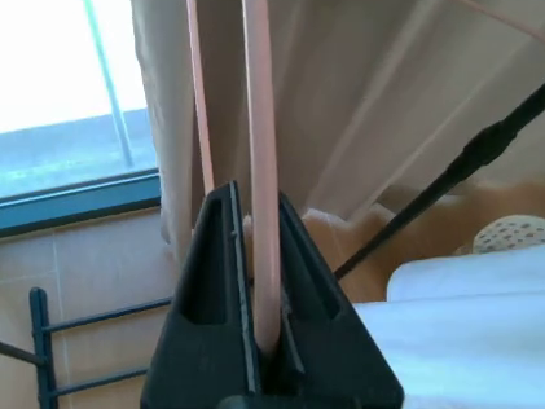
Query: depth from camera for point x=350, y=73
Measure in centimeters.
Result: 72.9 centimeters.
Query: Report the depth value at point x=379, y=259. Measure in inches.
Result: 51.5 inches.
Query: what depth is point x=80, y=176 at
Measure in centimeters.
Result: 124.3 centimeters.
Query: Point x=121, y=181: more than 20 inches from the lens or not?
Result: Yes.
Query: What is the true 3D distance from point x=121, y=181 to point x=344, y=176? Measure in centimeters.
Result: 67.7 centimeters.
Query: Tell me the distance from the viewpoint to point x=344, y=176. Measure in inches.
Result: 43.2 inches.
